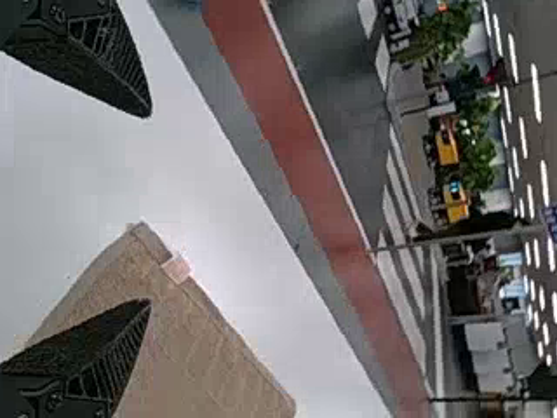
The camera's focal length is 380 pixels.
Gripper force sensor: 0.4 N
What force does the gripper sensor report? 0.4 N
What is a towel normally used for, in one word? Drying
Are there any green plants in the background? Yes, there are.
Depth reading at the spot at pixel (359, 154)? 4.13 m
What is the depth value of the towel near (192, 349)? 0.36 m
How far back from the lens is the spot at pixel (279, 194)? 2.40 m
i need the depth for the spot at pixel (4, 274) 0.24 m
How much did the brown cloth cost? Can't tell from the photo.
